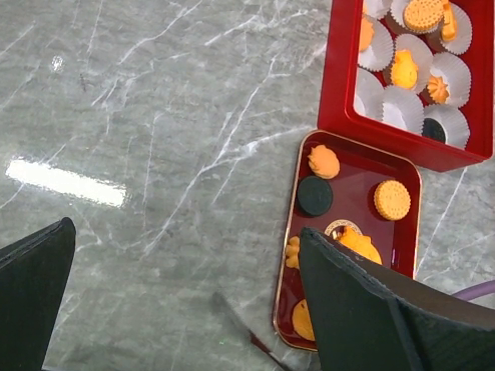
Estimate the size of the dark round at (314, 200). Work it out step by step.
Real span ≈ 4.5 cm
Edge pixels: (314, 176), (314, 216)
Span in pixels = 216 − 176 = 40 px
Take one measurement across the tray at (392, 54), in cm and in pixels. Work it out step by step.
Real span ≈ 21.3 cm
Edge pixels: (327, 47), (493, 66)
Span in pixels = √((493 − 327)² + (66 − 47)²) = 167 px
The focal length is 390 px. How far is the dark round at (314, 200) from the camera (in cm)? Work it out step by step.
Distance from the camera = focal length × real span / span in pixels = 390 × 4.5 / 40 = 43.9 cm
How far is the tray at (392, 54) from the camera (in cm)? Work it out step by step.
Distance from the camera = focal length × real span / span in pixels = 390 × 21.3 / 167 = 49.7 cm
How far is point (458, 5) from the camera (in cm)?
54.4
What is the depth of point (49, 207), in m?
0.373
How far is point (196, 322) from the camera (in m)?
0.391
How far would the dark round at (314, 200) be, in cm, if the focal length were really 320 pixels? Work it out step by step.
Distance from the camera = focal length × real span / span in pixels = 320 × 4.5 / 40 = 36.0 cm
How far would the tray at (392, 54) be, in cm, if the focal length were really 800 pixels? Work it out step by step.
Distance from the camera = focal length × real span / span in pixels = 800 × 21.3 / 167 = 102.0 cm
